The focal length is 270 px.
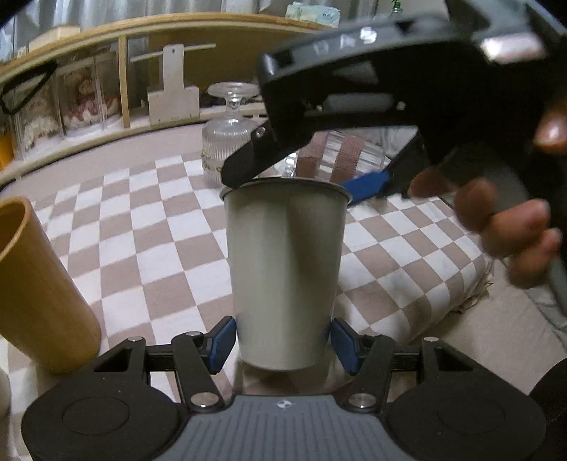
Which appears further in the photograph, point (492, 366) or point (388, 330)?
point (492, 366)

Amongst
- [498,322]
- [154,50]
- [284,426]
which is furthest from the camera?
[154,50]

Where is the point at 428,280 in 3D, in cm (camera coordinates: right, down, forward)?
(15.5, 4.9, 25.3)

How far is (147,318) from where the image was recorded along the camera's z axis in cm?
18.4

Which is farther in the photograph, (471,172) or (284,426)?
(471,172)

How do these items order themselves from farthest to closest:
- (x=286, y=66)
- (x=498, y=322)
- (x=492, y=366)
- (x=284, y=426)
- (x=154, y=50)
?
(x=154, y=50) → (x=498, y=322) → (x=492, y=366) → (x=286, y=66) → (x=284, y=426)

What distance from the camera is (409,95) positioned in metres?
0.086

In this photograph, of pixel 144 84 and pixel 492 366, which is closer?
pixel 492 366

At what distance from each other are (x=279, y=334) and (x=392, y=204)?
0.289 metres

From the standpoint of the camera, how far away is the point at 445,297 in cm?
24.6

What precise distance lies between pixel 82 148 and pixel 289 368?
2.248ft

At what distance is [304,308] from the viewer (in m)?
0.123

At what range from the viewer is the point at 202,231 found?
26.5 centimetres

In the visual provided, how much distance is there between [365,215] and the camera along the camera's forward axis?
1.050 feet

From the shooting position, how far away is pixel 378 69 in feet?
0.259

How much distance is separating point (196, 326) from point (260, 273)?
100mm

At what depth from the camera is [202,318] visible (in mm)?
193

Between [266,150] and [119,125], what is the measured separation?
2.145 ft

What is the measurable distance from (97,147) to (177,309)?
57.6 centimetres

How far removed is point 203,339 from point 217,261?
0.135 metres

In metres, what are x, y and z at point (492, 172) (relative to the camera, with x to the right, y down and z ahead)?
(0.085, -0.027, 0.084)

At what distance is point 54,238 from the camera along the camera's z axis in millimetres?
228

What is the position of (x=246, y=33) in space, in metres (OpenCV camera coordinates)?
(-0.125, -0.685, 0.732)
